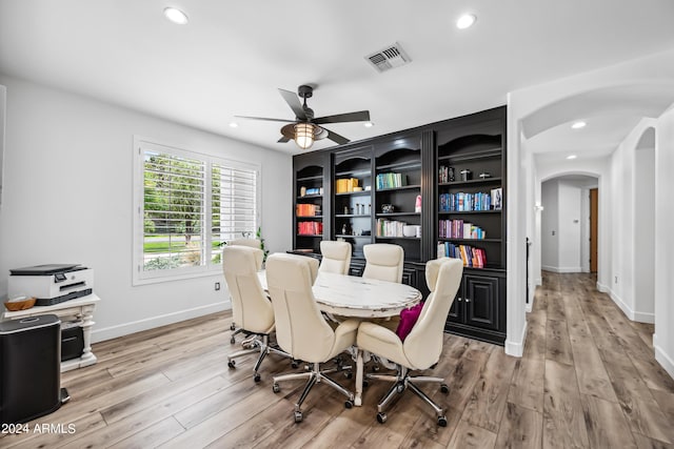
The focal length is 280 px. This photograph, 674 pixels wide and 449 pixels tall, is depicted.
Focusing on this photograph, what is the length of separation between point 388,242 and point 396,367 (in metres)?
2.53

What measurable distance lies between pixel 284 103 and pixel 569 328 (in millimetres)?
4725

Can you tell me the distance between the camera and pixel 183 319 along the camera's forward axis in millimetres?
3979

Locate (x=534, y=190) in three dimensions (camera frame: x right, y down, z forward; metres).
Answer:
(3.71, -0.63, 5.27)

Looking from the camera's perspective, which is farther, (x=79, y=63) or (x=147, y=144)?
(x=147, y=144)

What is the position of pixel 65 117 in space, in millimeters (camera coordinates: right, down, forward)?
(-2930, -1161, 3035)

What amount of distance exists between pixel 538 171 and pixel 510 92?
4.49 metres

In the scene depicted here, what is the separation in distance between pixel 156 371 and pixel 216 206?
2.43 metres

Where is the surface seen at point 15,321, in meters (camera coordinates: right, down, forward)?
(-2.41, 0.73, 2.10)

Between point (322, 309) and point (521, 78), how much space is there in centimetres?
285

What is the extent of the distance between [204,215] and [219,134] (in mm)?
1292

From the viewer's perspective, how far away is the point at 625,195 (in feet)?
15.1

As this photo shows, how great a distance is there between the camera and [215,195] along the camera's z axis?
4.37m

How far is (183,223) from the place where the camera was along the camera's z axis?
3979 mm

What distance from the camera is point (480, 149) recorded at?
3.81 m

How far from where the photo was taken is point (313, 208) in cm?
560

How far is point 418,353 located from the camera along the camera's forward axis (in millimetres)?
1887

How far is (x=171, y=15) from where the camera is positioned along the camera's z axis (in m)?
1.92

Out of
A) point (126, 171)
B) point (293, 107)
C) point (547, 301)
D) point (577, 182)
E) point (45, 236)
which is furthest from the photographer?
point (577, 182)

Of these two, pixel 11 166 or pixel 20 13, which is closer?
pixel 20 13

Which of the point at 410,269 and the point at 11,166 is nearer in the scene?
the point at 11,166

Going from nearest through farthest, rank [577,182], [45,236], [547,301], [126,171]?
1. [45,236]
2. [126,171]
3. [547,301]
4. [577,182]

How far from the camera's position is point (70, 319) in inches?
107
